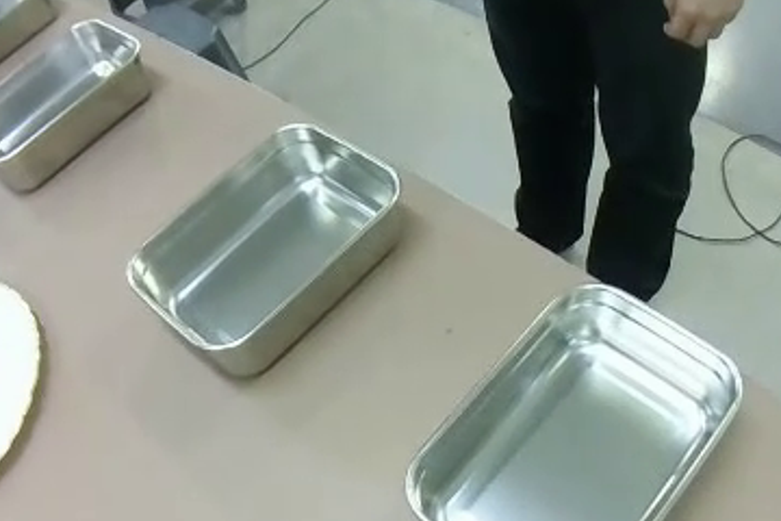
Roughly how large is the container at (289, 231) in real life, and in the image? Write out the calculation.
Physical span ≈ 19.0 cm
Edge pixels: (179, 333), (363, 155)
Span in the image = √((363 − 179)² + (333 − 155)²) = 256 px
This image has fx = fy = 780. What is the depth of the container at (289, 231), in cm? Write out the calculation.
Depth = focal length × physical span ÷ span in the image = 780 × 19.0 ÷ 256 = 57.9 cm
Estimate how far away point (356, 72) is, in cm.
207.4
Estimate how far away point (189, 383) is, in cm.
54.9
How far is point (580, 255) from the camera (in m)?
1.611
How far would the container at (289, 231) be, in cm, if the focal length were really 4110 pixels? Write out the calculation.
Depth = focal length × physical span ÷ span in the image = 4110 × 19.0 ÷ 256 = 305.0 cm
